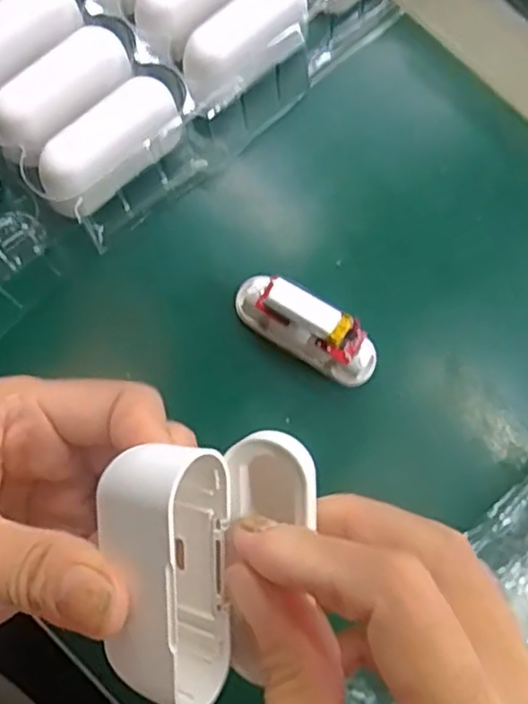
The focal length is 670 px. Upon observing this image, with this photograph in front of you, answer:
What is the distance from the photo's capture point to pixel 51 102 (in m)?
0.267

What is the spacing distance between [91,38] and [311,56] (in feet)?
0.311

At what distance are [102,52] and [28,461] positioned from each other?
17.1 centimetres

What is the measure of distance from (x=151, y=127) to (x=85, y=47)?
0.149ft

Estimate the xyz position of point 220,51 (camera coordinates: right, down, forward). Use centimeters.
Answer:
(-1.8, -12.2, 27.5)

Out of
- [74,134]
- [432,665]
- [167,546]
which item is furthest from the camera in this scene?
[74,134]

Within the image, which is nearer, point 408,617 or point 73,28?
point 408,617

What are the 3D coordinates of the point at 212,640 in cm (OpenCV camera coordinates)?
(-1.3, 7.5, 17.1)

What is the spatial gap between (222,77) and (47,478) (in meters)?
0.174

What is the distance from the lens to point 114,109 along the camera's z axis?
266mm

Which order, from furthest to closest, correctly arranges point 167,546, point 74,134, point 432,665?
point 74,134 > point 167,546 > point 432,665

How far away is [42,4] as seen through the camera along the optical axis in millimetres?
277

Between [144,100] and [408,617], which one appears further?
[144,100]

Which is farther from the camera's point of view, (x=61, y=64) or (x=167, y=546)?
(x=61, y=64)

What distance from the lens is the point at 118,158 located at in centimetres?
26.3

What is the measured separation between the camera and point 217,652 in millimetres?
172

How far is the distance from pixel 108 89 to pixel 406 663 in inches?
9.27

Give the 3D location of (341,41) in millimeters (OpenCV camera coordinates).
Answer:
(36, -141, 306)

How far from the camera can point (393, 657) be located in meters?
0.128

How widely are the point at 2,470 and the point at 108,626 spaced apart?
0.219 ft

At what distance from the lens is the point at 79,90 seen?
0.883 feet

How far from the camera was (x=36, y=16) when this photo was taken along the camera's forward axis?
275 millimetres

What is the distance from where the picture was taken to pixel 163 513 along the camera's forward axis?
146 millimetres
